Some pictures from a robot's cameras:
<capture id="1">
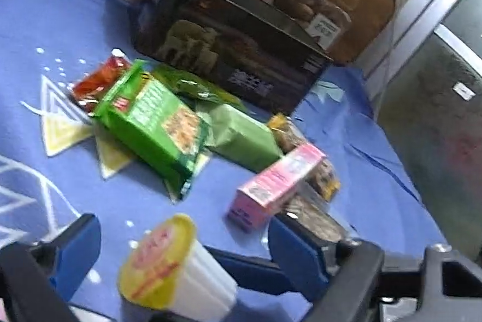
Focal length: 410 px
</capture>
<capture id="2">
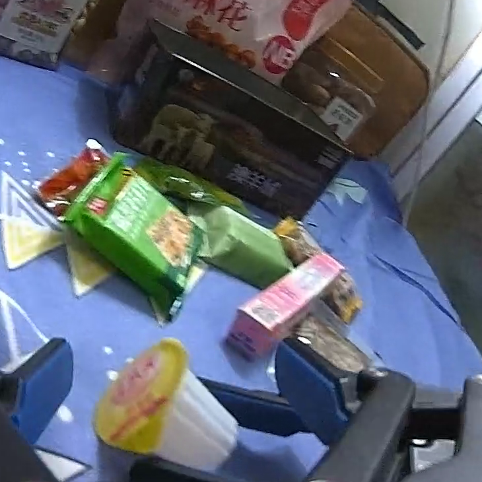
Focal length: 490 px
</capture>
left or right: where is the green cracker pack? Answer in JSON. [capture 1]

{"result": "left"}

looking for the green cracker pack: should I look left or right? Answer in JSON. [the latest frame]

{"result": "left"}

